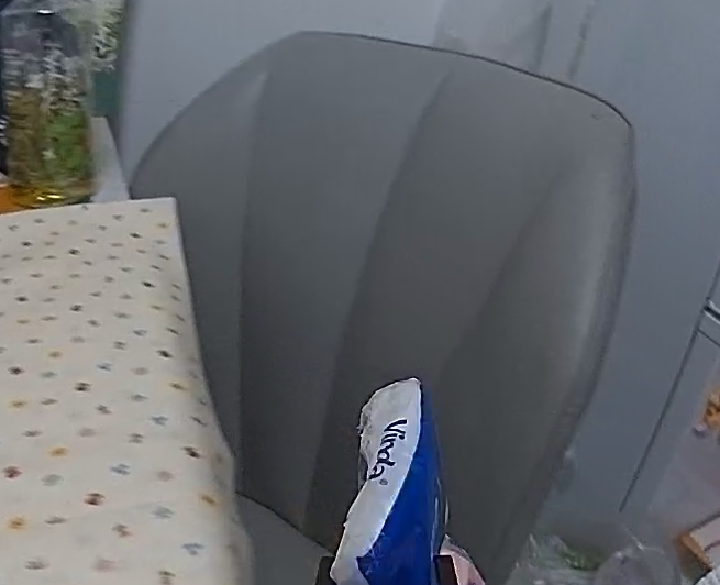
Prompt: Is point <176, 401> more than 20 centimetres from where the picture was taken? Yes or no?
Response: yes

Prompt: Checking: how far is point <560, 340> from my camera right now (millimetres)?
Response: about 395 millimetres

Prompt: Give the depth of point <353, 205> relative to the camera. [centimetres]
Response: about 58.5 centimetres

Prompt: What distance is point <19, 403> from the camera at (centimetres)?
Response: about 32.7 centimetres

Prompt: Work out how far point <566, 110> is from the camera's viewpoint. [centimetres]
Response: about 47.1 centimetres

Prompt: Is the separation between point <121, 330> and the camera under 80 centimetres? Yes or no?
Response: yes

